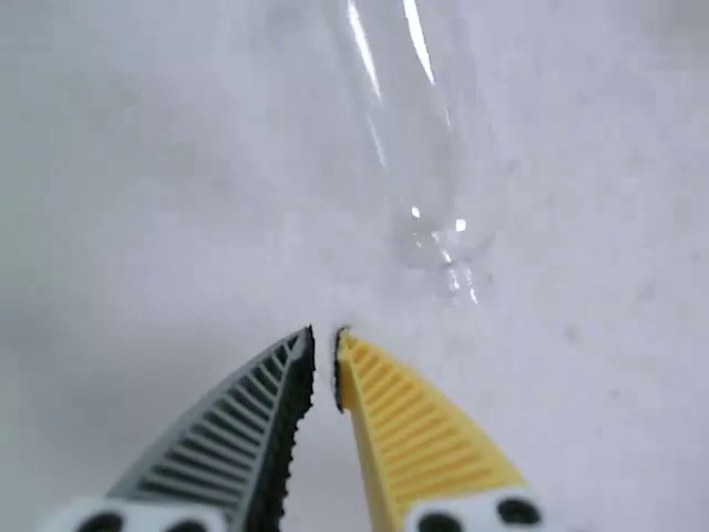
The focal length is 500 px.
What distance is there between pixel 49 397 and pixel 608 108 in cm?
24.9

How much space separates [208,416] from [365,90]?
12.0cm

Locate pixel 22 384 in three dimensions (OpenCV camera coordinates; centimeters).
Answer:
(-14.4, 5.0, 21.7)

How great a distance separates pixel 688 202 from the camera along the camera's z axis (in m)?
0.176

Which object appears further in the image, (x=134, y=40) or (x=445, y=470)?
(x=134, y=40)

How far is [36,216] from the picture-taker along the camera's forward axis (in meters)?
0.195

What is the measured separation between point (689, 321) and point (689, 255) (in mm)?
26

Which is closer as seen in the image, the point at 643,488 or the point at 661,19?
the point at 661,19

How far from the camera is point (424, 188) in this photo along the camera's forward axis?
0.180m

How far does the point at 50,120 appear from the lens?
18.5 centimetres

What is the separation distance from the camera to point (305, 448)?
215 millimetres

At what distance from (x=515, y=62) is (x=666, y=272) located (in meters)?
0.094

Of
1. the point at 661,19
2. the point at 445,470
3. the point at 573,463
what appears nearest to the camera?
the point at 445,470

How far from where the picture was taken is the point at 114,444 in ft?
0.730

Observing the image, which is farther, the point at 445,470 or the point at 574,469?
the point at 574,469

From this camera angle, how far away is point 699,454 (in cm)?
20.4

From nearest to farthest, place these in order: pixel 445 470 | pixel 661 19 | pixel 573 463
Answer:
pixel 445 470, pixel 661 19, pixel 573 463

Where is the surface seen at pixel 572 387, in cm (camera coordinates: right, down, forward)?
(8.6, 4.7, 20.0)

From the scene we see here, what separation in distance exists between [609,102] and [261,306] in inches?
5.66

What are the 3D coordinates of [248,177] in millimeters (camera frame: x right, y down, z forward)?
(-39, -33, 183)

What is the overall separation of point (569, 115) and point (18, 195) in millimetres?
205

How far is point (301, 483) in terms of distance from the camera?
0.220 m

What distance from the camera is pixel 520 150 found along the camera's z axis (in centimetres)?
17.5
